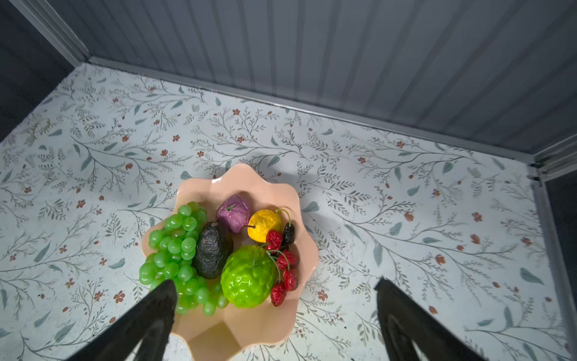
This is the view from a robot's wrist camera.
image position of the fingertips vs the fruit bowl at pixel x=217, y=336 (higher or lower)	Higher.
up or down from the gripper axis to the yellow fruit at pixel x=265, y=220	Down.
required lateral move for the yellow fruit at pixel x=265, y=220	Left.
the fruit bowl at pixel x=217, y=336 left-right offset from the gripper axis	Left by 8 cm.
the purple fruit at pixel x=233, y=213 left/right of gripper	Left.
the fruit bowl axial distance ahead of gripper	9 cm.
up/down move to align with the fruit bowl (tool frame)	Down by 21 cm.
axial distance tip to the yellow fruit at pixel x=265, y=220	18 cm.
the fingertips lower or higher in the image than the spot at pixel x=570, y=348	Higher.
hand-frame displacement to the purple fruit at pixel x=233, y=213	Left by 7 cm, down by 10 cm and forward by 19 cm.
